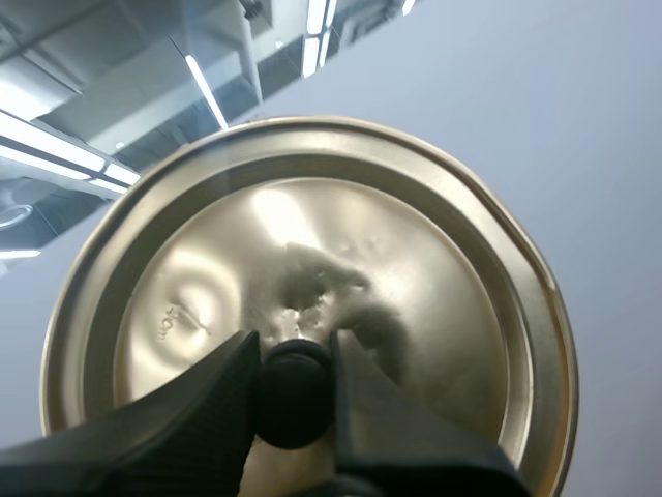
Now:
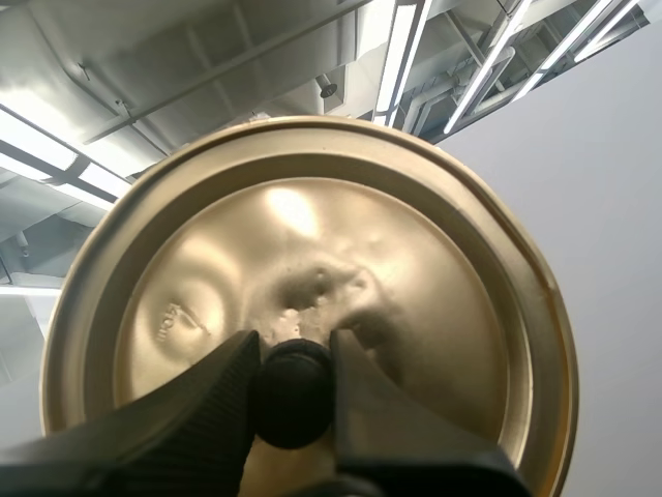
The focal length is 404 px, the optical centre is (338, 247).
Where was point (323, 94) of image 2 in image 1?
[247, 15]
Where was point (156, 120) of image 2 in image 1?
[54, 49]
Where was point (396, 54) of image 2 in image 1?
out of view
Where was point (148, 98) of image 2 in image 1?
[39, 22]
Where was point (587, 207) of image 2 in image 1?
[511, 112]
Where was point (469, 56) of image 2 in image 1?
out of view
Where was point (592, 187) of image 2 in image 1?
[516, 91]
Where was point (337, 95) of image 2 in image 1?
[264, 16]
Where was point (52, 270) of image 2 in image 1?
out of view
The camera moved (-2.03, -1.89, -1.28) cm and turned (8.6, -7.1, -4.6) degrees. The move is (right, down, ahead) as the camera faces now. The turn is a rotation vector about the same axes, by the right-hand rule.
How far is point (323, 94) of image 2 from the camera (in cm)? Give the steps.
In image 1: (247, 15)
Lens distortion: small
Corrected for the turn = (247, 15) rotated by (-8.6, 7.1, 4.6) degrees = (318, 89)
Parallax in x = 318 − 323 = -5 px, too small to triangulate
Depth ≈ 152.5 cm
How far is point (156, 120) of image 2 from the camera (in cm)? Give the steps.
In image 1: (54, 49)
Lens distortion: small
Corrected for the turn = (54, 49) rotated by (-8.6, 7.1, 4.6) degrees = (149, 113)
Parallax in x = 149 − 156 = -7 px, too small to triangulate
Depth ≈ 131.7 cm
